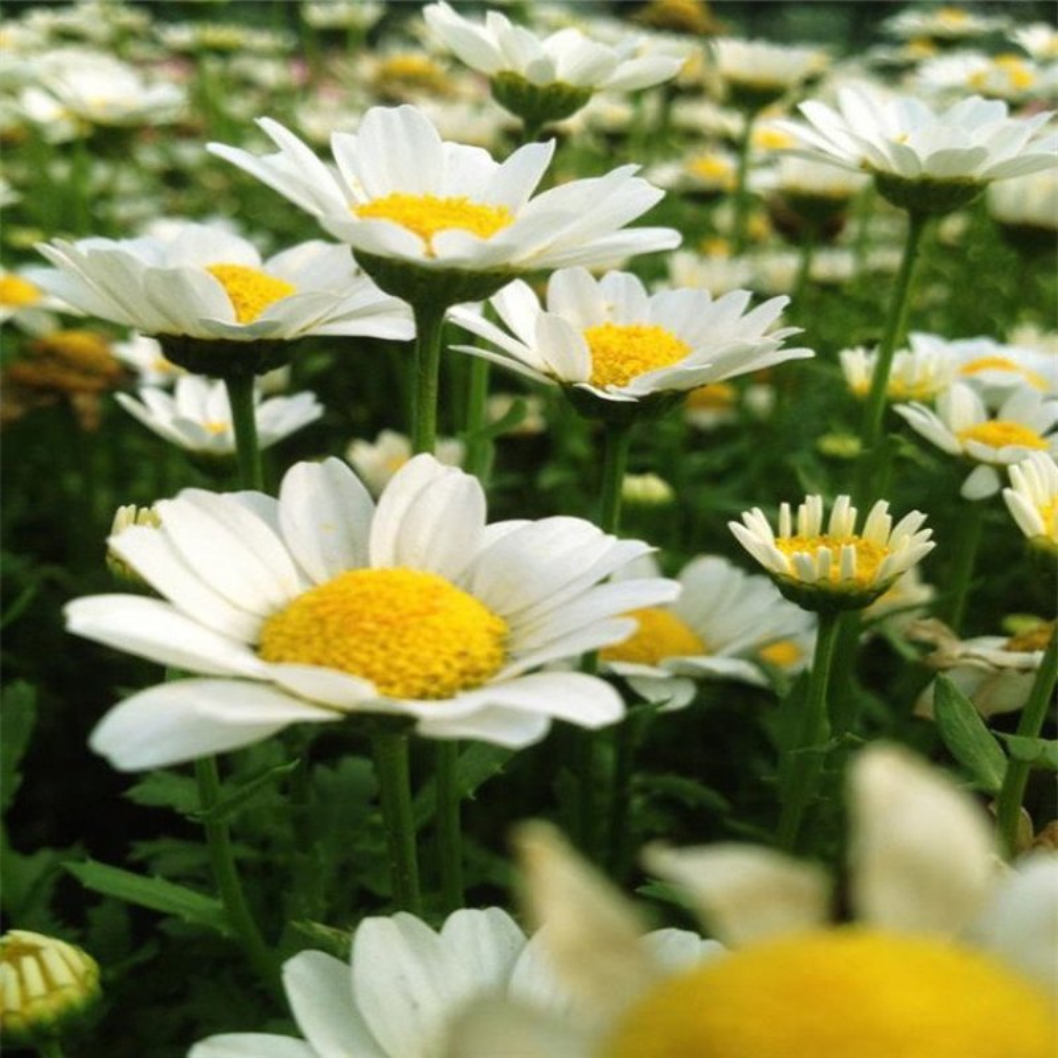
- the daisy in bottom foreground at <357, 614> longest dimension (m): 0.04
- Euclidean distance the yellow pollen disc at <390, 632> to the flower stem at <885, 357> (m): 0.09
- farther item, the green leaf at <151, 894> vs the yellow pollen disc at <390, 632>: green leaf
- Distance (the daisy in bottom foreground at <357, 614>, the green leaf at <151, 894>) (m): 0.05
